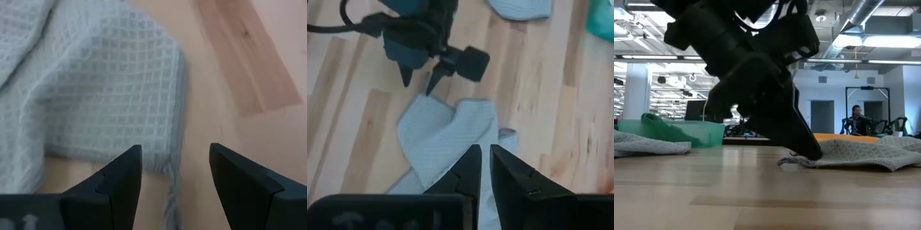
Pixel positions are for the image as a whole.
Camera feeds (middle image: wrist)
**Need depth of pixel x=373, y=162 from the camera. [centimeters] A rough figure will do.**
about 35 cm

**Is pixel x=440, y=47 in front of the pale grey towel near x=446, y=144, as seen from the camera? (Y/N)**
Y

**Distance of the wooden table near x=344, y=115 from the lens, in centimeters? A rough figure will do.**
about 35 cm

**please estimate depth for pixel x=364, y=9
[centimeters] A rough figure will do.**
about 38 cm

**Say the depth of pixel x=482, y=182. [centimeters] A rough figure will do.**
about 37 cm

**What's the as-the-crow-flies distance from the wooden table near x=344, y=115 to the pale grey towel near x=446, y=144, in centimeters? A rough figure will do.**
about 18 cm

